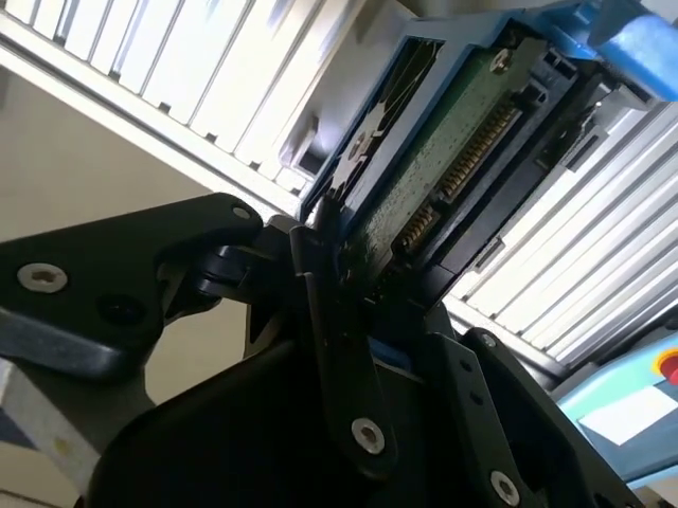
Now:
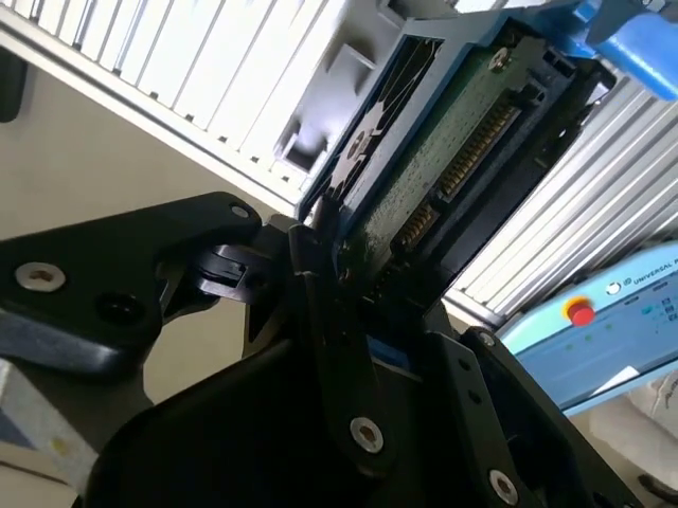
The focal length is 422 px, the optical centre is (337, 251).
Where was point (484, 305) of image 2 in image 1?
[544, 351]
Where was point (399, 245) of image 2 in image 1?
moved
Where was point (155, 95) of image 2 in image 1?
[117, 77]
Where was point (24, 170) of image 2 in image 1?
[0, 173]
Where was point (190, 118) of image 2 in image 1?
[166, 109]
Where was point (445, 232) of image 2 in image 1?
moved
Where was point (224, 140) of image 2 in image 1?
[212, 138]
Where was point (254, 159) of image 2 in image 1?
[254, 165]
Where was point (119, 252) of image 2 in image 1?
on the gripper
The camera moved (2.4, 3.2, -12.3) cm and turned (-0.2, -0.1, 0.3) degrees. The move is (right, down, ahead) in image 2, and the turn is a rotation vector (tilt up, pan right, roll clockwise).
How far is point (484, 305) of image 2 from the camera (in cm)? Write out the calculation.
In image 1: (544, 351)
Lens distortion: small
Corrected for the turn = (544, 351) rotated by (0.2, 0.1, -0.3) degrees = (545, 348)
Parallax in x = 545 − 484 = 61 px
Pixels from centre = 545 − 337 = 208 px
Depth = (focal length × move right − pixels from centre × move ahead) ÷ parallax = (422 × 2.4 − 208 × (-12.3)) ÷ 61 = (1012.8 − (-2558.4)) ÷ 61 = 3571.2 ÷ 61 = 58.5 cm
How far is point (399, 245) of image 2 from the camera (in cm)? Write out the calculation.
In image 1: it moved, so can't triangulate
Estimated depth ≈ 10.9 cm
